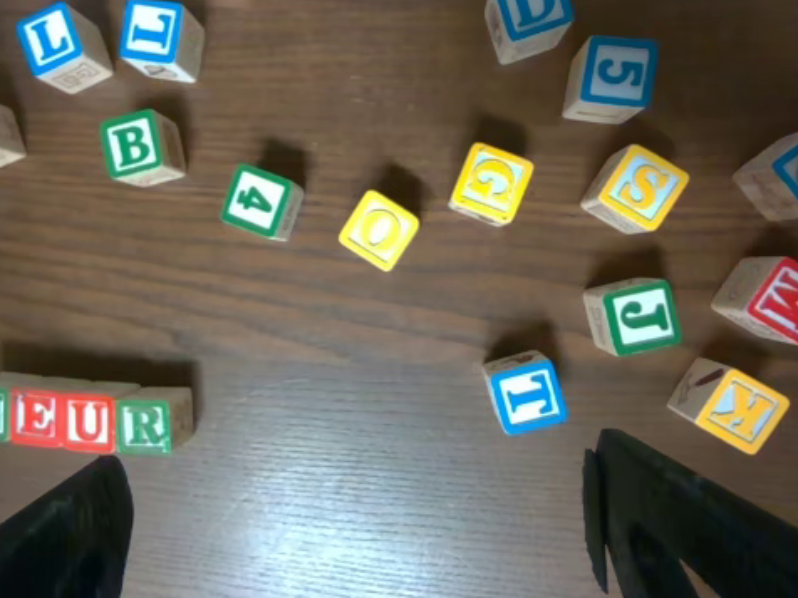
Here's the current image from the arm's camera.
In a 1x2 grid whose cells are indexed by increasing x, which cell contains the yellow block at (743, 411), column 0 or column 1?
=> column 1
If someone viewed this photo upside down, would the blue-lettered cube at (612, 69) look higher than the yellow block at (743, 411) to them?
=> no
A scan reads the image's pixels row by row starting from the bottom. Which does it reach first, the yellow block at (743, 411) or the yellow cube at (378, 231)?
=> the yellow block
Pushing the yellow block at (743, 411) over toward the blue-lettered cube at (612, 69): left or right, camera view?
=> left
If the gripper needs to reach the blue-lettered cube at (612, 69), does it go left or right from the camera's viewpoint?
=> right
